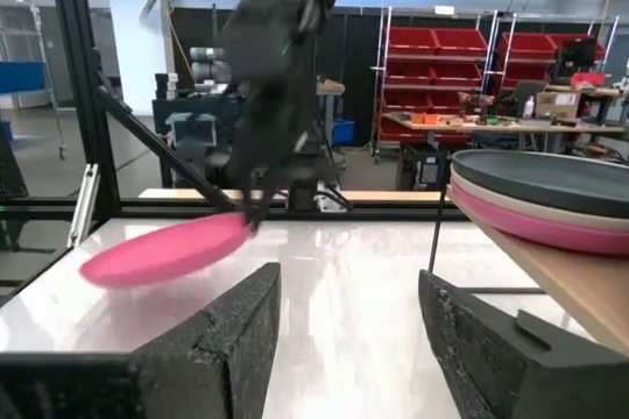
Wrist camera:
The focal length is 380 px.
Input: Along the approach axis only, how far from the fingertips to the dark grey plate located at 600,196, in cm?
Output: About 13.0 centimeters along the axis.
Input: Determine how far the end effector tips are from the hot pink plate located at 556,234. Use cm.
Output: Looks like 22.1 centimeters.
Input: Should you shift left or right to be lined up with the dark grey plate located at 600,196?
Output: right
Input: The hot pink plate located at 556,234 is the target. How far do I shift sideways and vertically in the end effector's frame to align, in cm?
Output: Move 16.1 centimeters right and 5.1 centimeters down.
